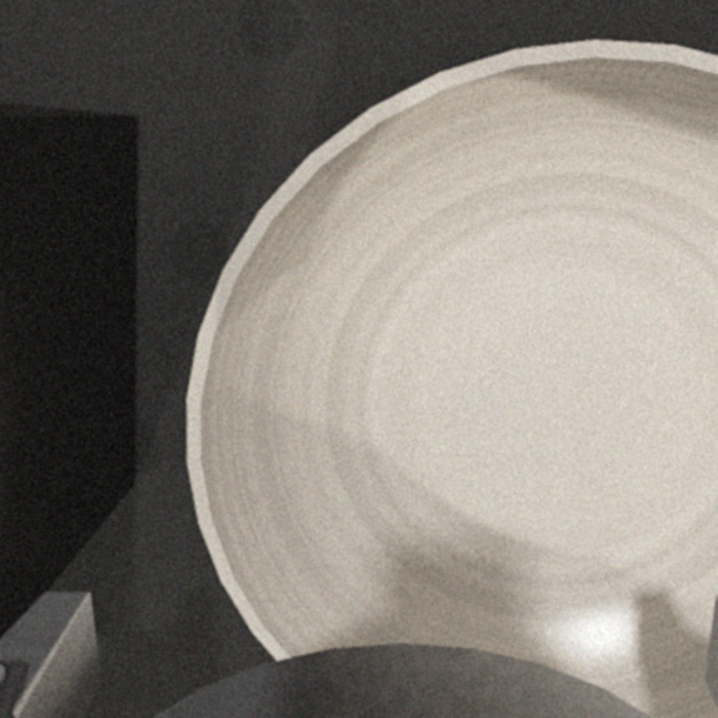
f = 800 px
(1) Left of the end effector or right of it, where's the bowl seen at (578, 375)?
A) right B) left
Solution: A)
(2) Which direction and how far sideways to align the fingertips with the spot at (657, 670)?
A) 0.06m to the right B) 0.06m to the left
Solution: A)
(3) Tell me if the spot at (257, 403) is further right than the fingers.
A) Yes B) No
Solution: B)
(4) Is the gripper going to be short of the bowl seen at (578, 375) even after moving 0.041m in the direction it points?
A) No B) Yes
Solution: B)
